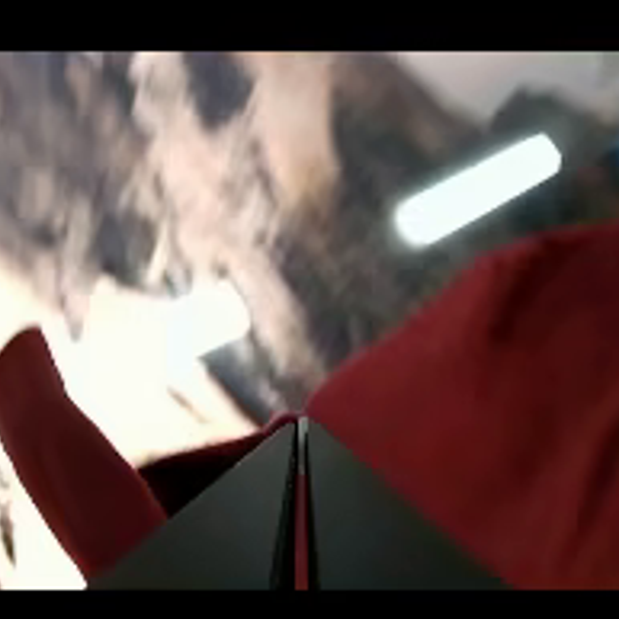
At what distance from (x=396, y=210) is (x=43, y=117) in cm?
29.8

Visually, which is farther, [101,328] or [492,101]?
[492,101]

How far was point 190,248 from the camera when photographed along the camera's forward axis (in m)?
0.571

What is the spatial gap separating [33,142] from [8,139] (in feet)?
0.058

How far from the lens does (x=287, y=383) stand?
0.550 meters

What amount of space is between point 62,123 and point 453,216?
345 millimetres

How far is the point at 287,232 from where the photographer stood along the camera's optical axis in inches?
24.22

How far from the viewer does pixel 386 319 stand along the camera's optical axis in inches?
24.14

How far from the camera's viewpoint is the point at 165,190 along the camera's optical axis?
0.588 m

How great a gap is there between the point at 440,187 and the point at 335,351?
22.2cm

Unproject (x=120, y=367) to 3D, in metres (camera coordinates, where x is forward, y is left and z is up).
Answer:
(0.504, 0.124, -0.038)

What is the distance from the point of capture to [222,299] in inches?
22.22

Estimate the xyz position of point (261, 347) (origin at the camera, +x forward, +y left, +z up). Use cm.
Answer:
(55.6, 3.5, -2.8)

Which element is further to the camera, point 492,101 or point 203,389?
point 492,101

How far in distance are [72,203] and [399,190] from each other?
0.287 m

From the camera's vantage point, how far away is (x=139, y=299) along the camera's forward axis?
1.757ft

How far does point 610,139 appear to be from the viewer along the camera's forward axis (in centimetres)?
86.9

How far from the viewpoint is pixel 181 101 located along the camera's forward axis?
0.639 metres

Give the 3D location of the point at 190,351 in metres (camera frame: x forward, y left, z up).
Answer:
(0.532, 0.082, -0.029)
